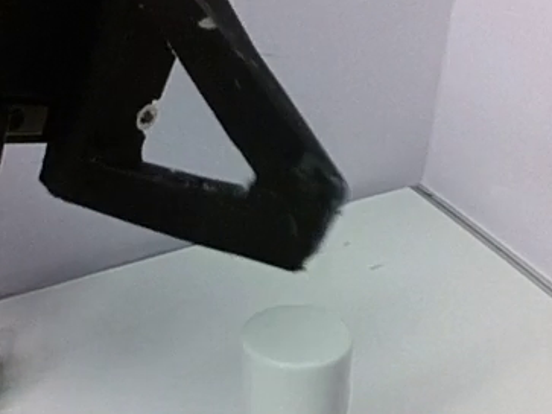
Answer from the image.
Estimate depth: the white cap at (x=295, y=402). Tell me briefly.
The depth is 64 millimetres.
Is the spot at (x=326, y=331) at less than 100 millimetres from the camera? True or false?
true
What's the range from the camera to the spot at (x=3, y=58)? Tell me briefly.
Its depth is about 103 millimetres.
